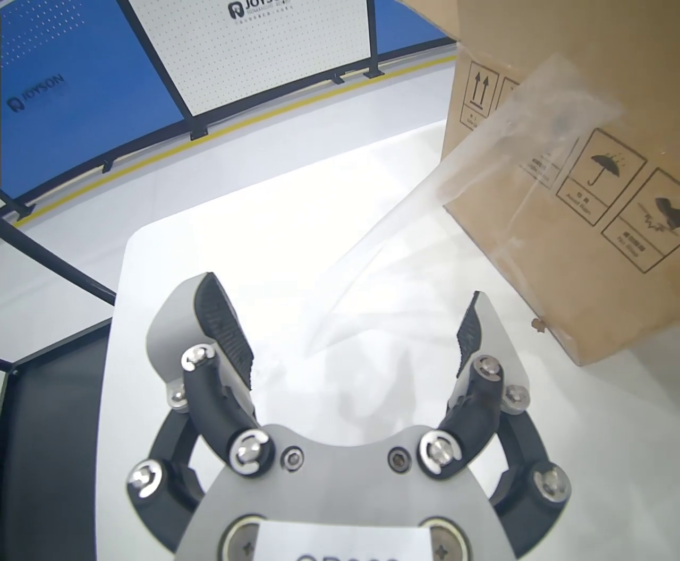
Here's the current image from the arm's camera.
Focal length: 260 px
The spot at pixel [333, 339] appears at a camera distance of 243 mm.
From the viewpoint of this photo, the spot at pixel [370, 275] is 275 mm away.
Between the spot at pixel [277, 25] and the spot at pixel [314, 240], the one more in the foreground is the spot at pixel [314, 240].
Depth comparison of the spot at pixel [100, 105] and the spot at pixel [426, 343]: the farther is the spot at pixel [100, 105].
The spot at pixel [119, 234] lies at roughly 1388 mm from the camera.
